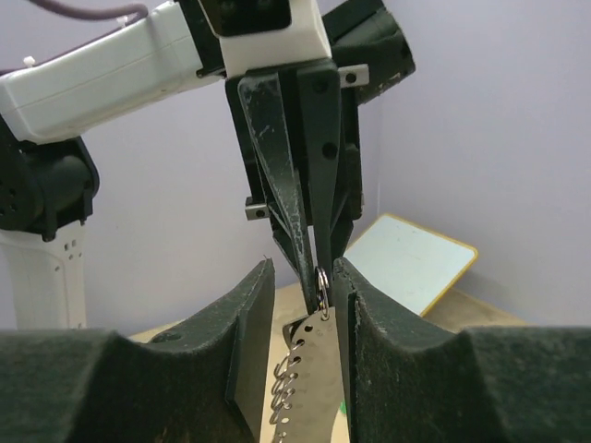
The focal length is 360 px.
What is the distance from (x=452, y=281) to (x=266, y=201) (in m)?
0.572

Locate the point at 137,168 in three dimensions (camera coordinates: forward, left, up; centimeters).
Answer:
(68.1, 31.0, 11.0)

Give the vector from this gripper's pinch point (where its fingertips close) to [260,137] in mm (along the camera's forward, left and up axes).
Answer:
(35, 20, 61)

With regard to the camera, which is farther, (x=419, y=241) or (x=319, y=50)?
(x=419, y=241)

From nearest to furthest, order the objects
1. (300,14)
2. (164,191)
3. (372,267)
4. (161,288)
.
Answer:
(300,14)
(164,191)
(161,288)
(372,267)

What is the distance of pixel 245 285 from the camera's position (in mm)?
111

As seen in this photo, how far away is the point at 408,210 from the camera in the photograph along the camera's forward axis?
0.938 metres

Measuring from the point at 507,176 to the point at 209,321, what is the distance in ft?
2.454

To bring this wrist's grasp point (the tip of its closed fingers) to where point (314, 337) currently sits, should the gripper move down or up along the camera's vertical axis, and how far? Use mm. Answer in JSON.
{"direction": "down", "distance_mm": 38}

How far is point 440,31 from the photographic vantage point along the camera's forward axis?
0.749 meters

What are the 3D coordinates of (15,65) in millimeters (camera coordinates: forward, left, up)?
(550, 440, 246)

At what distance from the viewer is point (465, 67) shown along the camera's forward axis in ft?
2.358

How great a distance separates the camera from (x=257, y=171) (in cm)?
23.1

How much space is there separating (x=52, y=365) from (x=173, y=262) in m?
0.782

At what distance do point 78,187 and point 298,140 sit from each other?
25.1cm

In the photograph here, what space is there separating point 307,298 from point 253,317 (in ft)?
0.278

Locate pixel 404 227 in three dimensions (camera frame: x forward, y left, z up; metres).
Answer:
(0.862, -0.243, -0.003)

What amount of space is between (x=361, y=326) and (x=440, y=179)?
0.822m

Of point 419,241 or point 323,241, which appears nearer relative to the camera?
point 323,241

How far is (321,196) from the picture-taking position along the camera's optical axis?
0.599 feet

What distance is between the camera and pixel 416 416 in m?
0.046

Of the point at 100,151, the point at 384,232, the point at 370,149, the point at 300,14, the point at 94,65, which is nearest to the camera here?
the point at 300,14

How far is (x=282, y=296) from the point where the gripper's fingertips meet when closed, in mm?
714

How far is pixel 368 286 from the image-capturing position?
108 mm

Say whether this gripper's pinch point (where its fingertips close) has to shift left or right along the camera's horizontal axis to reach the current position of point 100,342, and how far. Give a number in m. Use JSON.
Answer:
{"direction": "left", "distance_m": 0.018}

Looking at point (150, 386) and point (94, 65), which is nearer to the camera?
point (150, 386)

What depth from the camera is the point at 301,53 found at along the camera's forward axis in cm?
18.4
